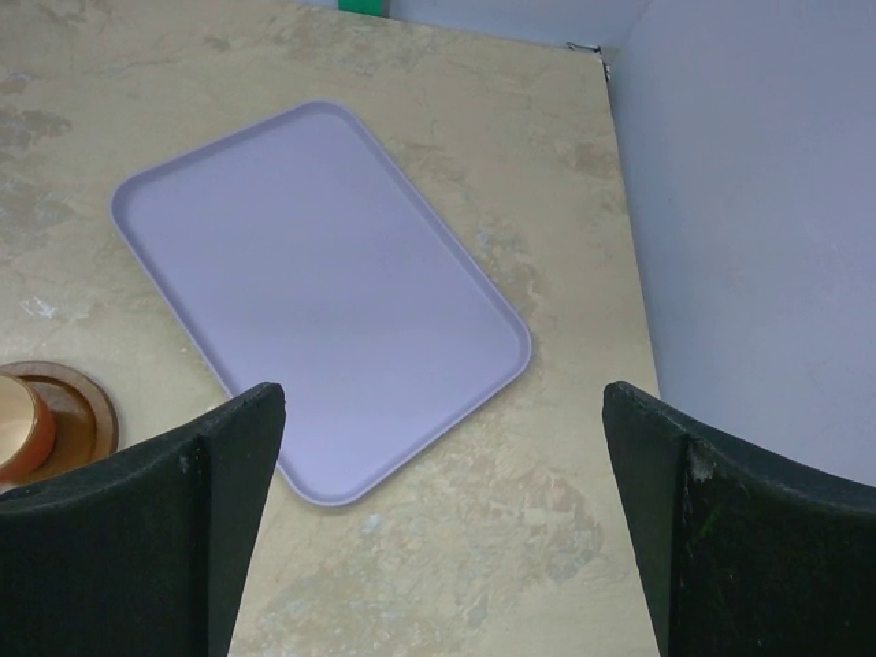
To line up with the orange cup, the gripper must shift left.
The side offset from the fingertips to the lavender tray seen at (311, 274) works out to 4 in left.
Moving straight along its axis, the tool tip reaches the level of the orange cup after 3 in.
In the pointing direction, the distance still to close between the jaws and the lavender tray is 9 in.
